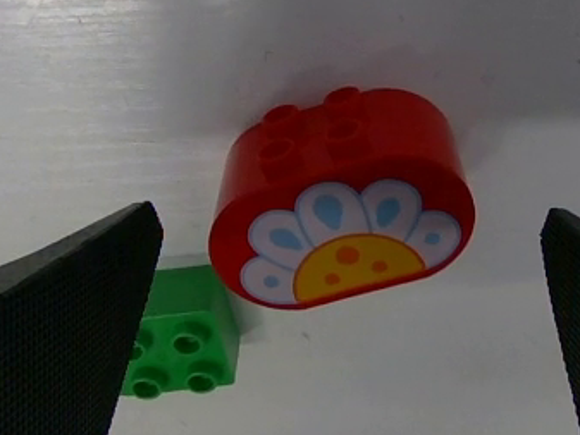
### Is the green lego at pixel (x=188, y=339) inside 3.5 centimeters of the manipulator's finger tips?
No

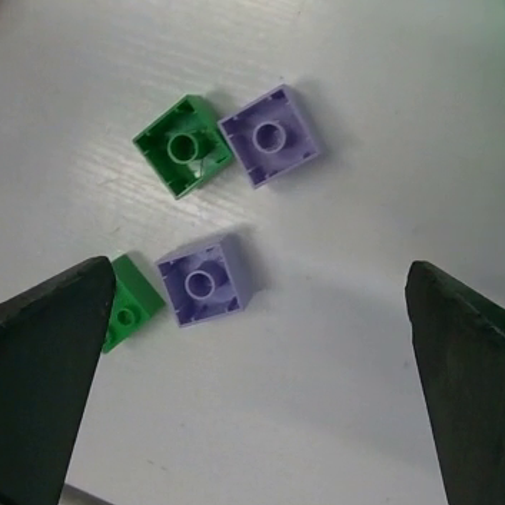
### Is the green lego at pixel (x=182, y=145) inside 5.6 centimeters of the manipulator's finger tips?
No

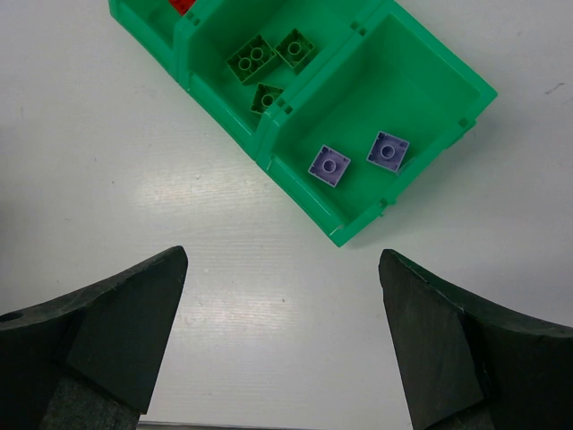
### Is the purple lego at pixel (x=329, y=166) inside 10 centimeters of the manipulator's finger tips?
No

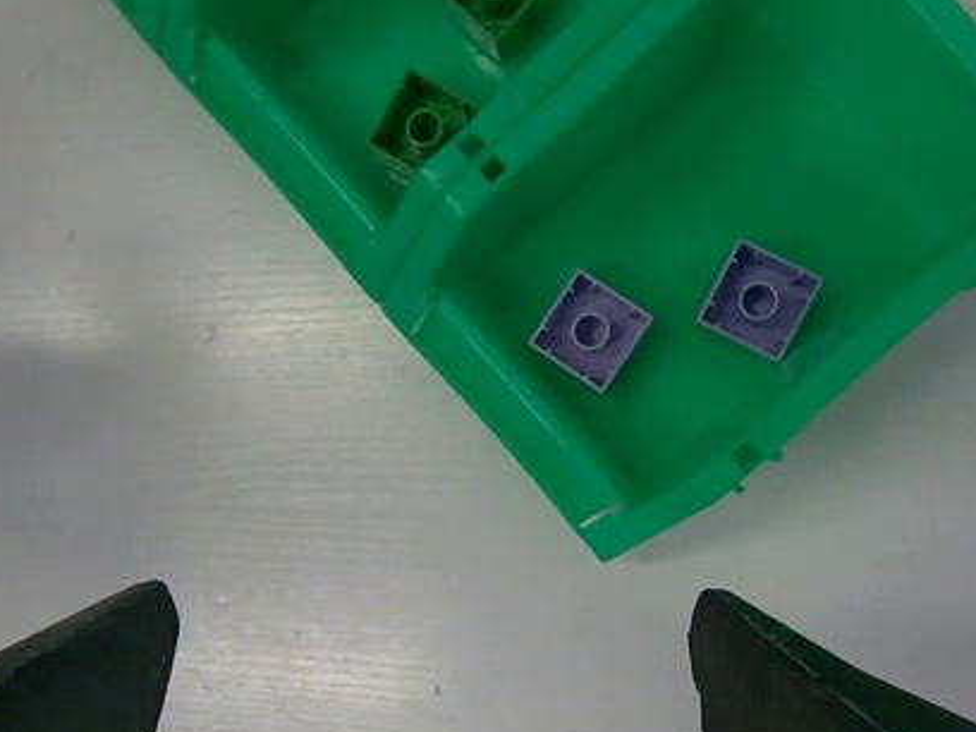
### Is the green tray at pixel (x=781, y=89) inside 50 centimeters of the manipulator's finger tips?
Yes

